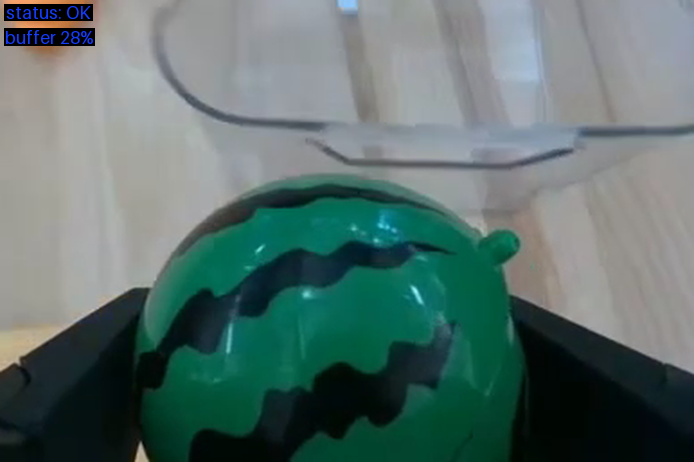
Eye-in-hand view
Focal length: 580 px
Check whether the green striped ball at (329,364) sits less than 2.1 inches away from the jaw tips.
Yes.

